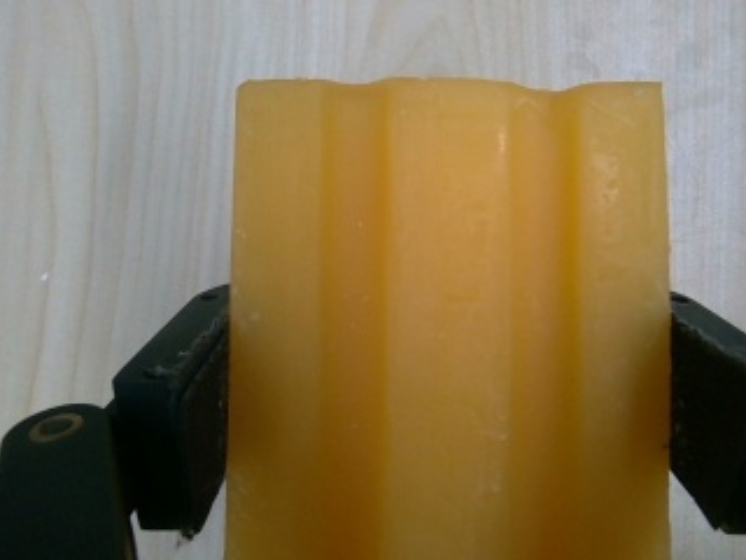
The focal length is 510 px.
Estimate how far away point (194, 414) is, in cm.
7.0
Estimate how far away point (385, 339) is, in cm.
7.2
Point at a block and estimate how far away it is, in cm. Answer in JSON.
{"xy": [446, 255], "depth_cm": 7.2}
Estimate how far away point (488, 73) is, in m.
0.169
